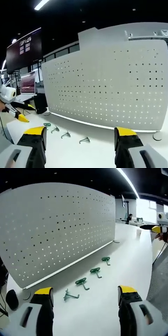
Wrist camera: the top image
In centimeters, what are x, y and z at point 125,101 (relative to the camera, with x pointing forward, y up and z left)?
(31.4, -6.8, -16.6)

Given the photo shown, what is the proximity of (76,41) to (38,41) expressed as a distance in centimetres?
335.8

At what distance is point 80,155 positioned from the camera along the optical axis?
230 millimetres

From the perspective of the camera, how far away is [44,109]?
26.08 inches

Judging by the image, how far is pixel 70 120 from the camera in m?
0.491

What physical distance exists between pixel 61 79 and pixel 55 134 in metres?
0.299

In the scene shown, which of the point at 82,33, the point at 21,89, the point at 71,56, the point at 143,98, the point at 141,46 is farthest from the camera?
the point at 82,33

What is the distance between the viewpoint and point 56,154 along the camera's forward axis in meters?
0.228

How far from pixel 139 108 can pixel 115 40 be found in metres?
2.802

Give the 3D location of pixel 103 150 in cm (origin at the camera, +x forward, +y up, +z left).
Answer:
(24.3, -23.3, -7.2)

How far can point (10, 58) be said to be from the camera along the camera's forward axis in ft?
2.410

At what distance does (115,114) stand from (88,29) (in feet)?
10.548

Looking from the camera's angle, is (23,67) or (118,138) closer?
(118,138)

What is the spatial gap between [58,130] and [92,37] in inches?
119.60

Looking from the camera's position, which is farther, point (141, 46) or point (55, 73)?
point (55, 73)

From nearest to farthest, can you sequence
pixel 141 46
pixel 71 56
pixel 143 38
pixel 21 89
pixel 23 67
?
1. pixel 141 46
2. pixel 71 56
3. pixel 23 67
4. pixel 21 89
5. pixel 143 38

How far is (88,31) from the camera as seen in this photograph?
2.769m

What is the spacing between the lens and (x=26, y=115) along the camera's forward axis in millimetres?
565

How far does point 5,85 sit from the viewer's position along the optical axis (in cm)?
27.3

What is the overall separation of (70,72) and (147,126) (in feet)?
1.458

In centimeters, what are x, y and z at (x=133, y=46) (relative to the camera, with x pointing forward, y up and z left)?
(26.2, 13.8, -18.1)

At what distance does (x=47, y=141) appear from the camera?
11.69 inches

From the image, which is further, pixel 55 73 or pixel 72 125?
pixel 55 73
